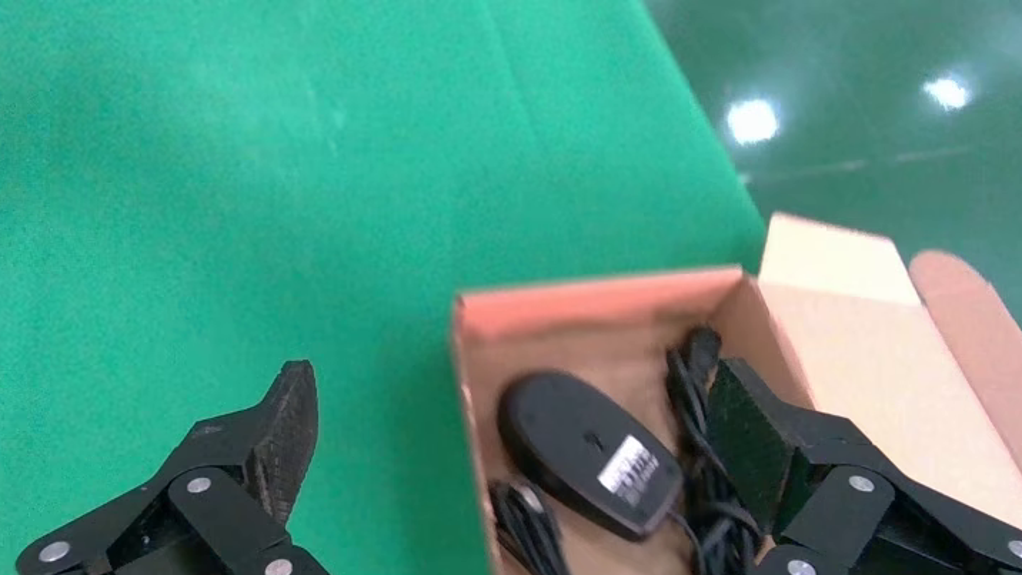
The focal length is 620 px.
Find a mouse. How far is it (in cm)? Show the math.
Location: (591, 451)
Edges: (506, 392), (671, 512)
Size in pixels = sqrt((671 - 506)^2 + (512 - 392)^2) = 204 px
True size ≈ 10.9 cm
Depth = focal length * true size / size in pixels = 620 * 10.9 / 204 = 33.1 cm
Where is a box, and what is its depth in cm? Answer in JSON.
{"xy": [583, 303], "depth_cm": 36.4}
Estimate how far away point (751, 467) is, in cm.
12.9
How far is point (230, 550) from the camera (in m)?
0.086
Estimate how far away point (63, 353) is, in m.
0.353
